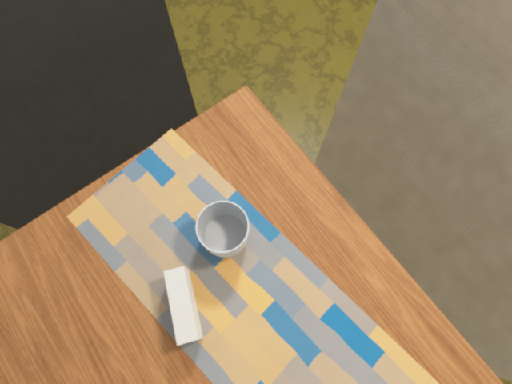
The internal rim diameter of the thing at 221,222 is 6.9 cm.
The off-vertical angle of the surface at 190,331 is 90°.
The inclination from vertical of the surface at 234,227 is 90°.
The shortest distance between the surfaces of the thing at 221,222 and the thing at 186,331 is 3.8 cm.
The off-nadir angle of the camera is 19°.
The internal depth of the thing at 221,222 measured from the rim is 5.8 cm.
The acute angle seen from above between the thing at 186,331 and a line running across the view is 75°.
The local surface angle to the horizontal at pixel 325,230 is 0°.
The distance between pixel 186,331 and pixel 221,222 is 16.2 cm.
